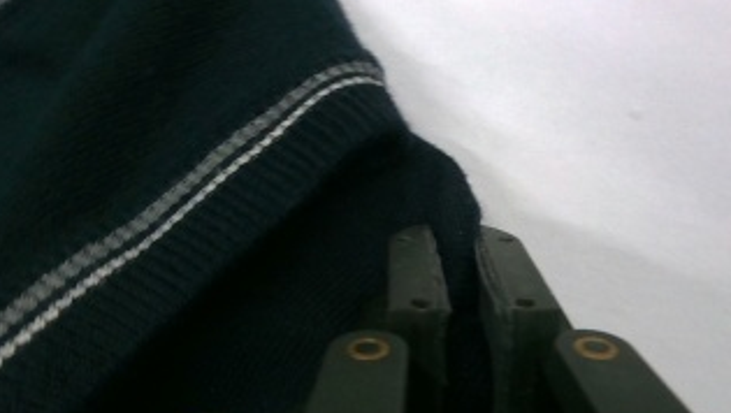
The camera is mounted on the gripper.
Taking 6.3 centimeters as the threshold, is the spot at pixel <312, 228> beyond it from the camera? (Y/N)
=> Y.
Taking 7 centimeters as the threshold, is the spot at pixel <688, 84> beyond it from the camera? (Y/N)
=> Y.
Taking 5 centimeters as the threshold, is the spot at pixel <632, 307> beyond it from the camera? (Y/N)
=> Y.
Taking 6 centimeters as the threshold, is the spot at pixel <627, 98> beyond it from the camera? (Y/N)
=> Y.
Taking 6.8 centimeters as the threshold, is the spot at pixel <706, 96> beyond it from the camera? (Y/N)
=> Y.
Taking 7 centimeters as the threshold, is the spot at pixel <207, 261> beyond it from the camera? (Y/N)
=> Y.
